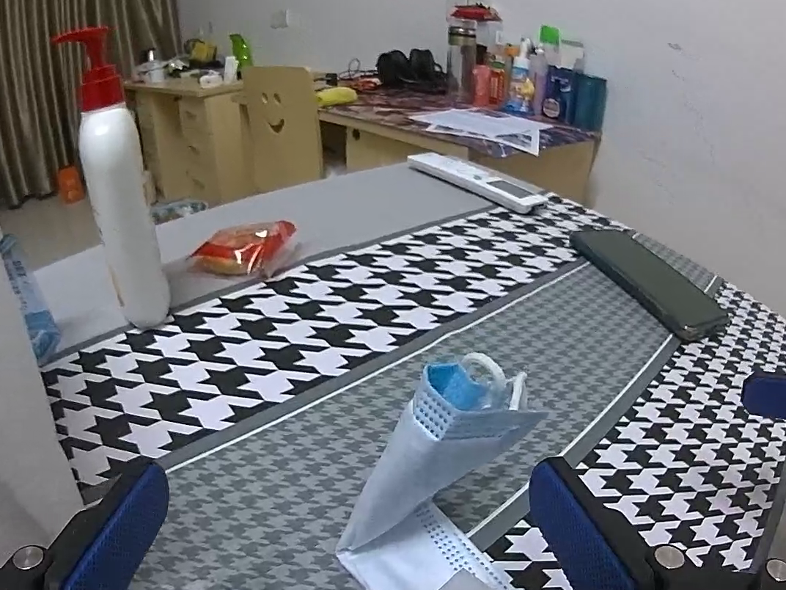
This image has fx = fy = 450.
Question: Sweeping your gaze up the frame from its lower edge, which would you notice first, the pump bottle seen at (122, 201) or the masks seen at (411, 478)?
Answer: the masks

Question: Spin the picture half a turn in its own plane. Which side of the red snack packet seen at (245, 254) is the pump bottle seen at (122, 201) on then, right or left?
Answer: right

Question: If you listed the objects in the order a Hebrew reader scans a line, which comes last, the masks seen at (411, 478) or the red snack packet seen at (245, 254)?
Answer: the red snack packet

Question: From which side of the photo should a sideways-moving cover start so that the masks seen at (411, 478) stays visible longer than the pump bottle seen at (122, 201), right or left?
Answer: left

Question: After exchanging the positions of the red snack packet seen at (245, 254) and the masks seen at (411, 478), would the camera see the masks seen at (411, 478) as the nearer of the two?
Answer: no

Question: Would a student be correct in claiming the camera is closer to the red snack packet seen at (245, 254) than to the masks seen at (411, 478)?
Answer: no

